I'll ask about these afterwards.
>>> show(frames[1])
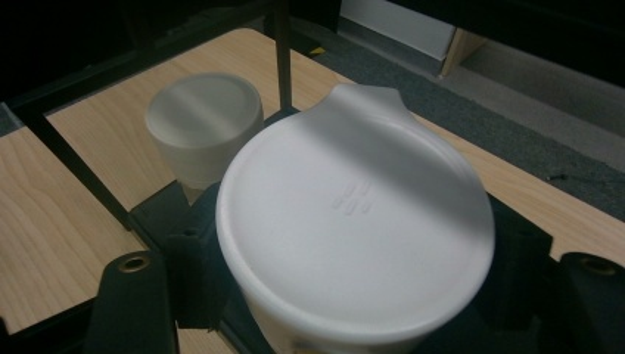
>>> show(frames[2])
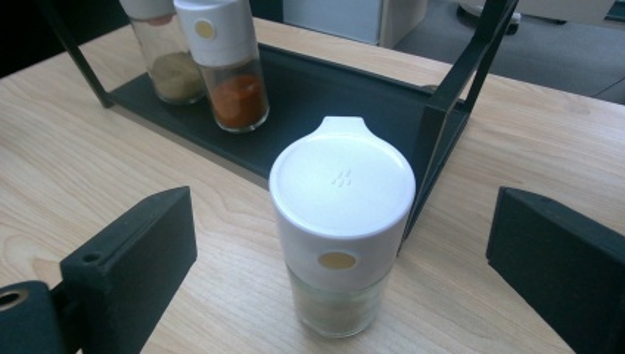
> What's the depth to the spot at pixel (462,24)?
The depth is 1.982 m.
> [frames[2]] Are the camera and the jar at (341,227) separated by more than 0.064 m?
Yes.
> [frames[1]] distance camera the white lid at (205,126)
That's 0.158 m.
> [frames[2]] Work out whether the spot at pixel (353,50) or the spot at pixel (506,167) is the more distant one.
The spot at pixel (353,50) is further.
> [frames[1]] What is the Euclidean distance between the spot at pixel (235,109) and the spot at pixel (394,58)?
1.687 m or so.
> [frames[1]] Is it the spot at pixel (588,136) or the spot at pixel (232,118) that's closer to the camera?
The spot at pixel (232,118) is in front.
